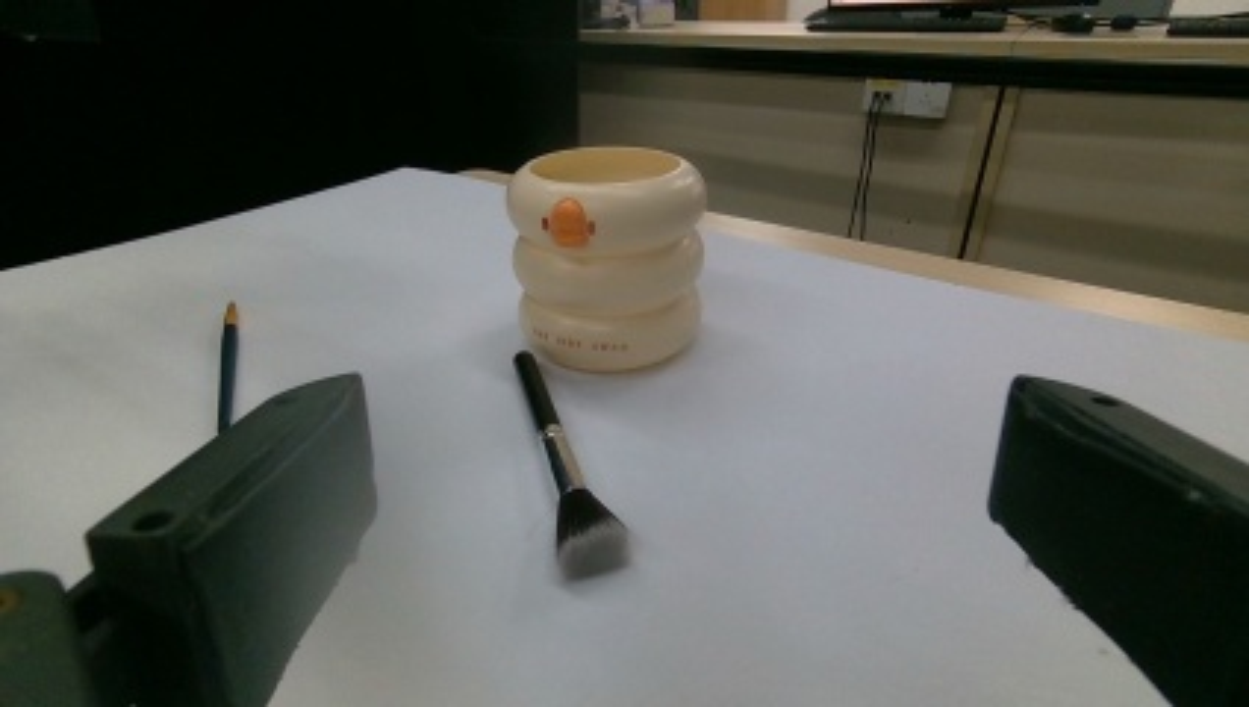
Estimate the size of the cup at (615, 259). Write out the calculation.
True span ~ 9.6 cm
Edge pixels: (514, 259), (702, 259)
Apparent span = 702 - 514 = 188 px
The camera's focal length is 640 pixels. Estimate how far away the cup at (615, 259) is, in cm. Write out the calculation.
Depth = focal length * true span / apparent span = 640 * 9.6 / 188 = 32.7 cm
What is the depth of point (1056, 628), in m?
0.20
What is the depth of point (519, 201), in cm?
31.0
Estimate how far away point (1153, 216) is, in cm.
122.4
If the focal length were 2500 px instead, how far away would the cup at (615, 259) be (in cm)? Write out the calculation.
Depth = focal length * true span / apparent span = 2500 * 9.6 / 188 = 127.7 cm
